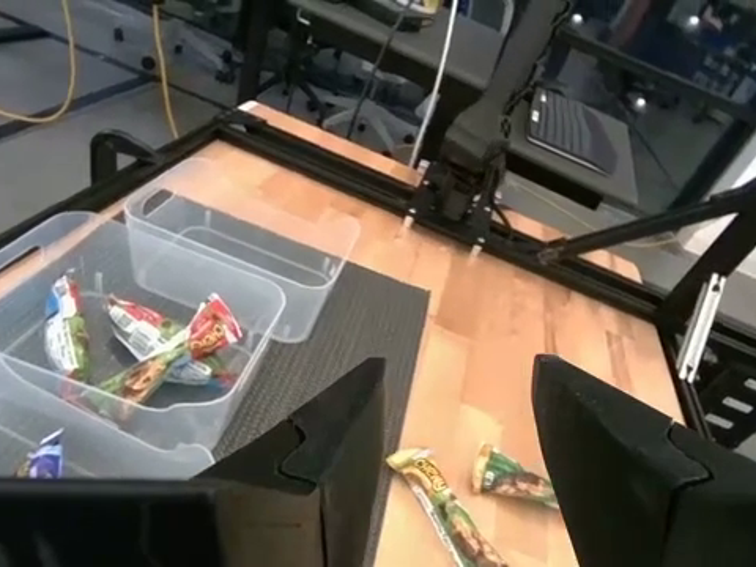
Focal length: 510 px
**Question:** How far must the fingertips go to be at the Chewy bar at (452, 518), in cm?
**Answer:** 33.0 cm

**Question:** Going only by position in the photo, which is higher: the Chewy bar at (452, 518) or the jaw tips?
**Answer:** the jaw tips

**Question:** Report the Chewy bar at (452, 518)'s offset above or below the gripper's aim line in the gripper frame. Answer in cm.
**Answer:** down by 24.9 cm

